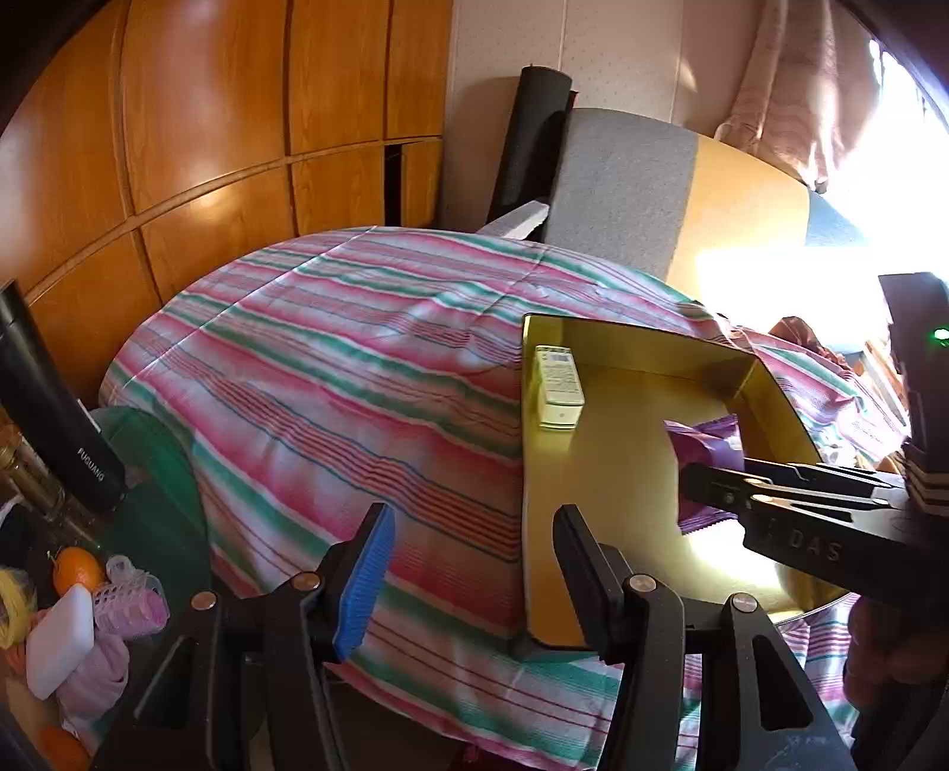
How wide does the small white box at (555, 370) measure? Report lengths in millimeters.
Close to 35 mm.
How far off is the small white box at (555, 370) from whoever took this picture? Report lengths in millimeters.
It's roughly 293 mm from the lens.
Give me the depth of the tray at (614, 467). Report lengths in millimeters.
About 266 mm.
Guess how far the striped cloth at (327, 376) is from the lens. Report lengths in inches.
The depth is 12.7 in.
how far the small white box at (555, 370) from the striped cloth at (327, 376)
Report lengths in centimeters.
About 20.6 cm apart.
